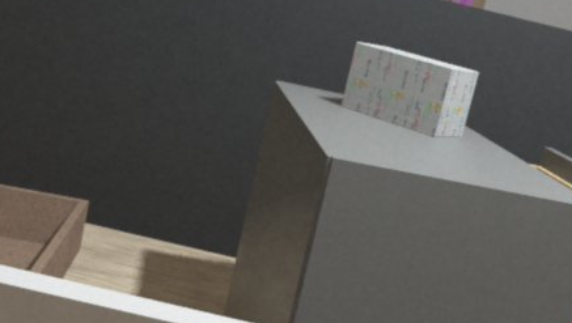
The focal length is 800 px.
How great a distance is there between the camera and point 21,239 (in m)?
1.177

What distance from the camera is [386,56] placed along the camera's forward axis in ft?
2.854

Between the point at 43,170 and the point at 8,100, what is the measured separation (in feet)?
0.460

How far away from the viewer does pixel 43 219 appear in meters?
1.172

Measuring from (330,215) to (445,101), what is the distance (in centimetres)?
27.0

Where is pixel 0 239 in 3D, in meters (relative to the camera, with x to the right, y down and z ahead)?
(-0.397, 0.110, 1.163)

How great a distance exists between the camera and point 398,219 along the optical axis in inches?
24.70

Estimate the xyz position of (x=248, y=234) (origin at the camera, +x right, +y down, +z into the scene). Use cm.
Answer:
(-4.5, 8.9, 98.3)

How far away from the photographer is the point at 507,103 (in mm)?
1387

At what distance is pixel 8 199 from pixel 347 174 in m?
0.701

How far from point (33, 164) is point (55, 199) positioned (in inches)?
14.29

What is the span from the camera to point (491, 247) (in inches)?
25.31

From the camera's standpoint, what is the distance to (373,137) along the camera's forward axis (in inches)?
29.36

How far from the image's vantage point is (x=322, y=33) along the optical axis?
4.588ft
